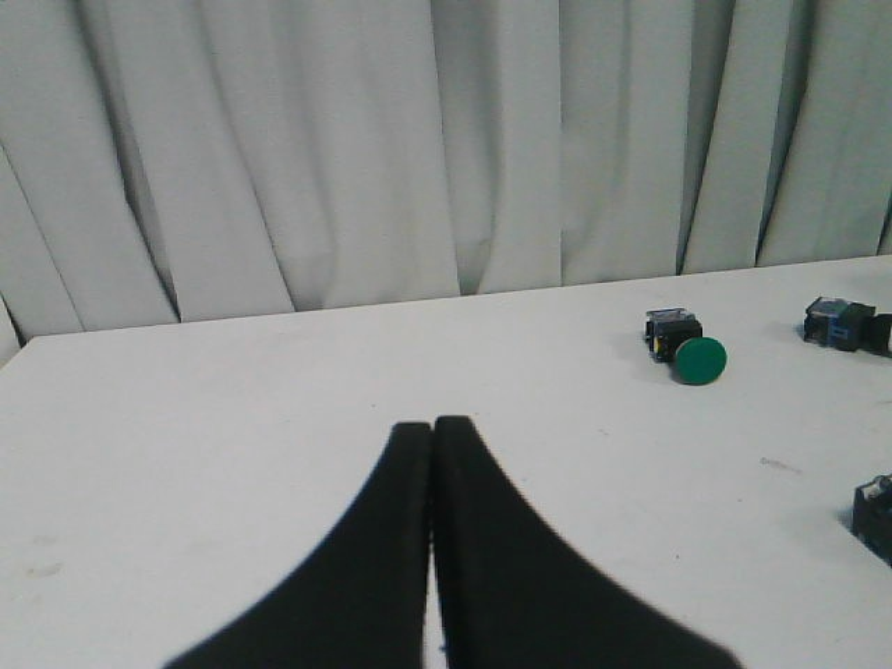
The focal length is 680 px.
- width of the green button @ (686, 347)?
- 0.036 metres
